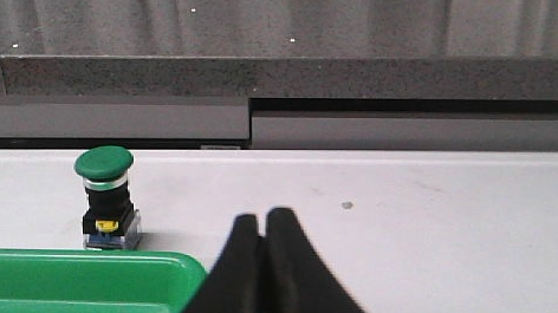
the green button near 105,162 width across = 4cm
